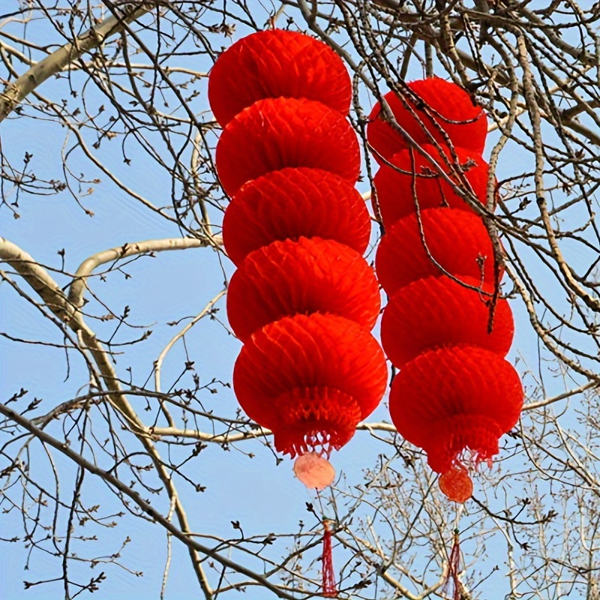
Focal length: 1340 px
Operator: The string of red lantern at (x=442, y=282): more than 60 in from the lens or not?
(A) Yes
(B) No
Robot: A
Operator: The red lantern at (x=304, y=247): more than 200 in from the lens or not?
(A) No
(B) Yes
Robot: A
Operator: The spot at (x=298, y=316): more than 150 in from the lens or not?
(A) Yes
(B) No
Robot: B
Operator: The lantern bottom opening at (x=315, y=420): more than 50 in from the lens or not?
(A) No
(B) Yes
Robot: B
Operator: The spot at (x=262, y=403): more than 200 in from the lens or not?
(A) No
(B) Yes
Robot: A
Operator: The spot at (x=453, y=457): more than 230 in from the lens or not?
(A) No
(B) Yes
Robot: A
